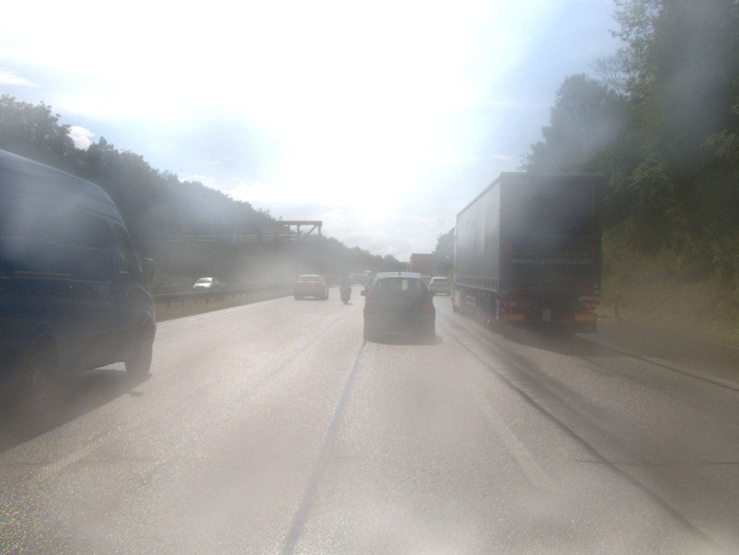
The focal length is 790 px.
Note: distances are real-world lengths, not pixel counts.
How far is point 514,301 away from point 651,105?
67.8 feet

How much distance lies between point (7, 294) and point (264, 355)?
24.9ft

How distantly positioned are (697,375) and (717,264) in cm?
2041

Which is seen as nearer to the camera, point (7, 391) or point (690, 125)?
point (7, 391)

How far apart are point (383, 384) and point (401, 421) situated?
109 inches

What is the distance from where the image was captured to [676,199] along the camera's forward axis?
139 ft

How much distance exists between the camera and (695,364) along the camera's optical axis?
13743 millimetres

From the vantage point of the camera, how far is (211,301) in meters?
36.9

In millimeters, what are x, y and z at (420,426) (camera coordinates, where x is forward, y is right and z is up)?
(8049, 527, -1449)

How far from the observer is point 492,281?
21.3 metres

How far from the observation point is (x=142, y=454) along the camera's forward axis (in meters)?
6.75

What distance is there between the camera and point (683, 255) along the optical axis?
118 feet

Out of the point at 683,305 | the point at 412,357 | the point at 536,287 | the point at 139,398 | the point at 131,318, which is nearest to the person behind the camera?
the point at 139,398

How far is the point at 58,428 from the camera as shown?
25.9 ft

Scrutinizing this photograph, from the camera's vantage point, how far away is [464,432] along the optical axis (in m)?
7.67

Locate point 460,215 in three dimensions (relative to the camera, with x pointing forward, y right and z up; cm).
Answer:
(3244, 377, 243)

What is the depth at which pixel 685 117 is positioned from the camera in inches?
1382

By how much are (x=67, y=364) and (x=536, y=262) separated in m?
12.7

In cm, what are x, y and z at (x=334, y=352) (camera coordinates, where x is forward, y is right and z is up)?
(1570, -68, -141)

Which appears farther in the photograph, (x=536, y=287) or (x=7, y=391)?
(x=536, y=287)

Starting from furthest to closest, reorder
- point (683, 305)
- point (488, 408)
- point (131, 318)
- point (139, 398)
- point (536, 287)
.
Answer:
1. point (683, 305)
2. point (536, 287)
3. point (131, 318)
4. point (139, 398)
5. point (488, 408)

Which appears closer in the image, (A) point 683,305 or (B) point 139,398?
(B) point 139,398

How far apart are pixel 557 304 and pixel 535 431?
39.1 ft
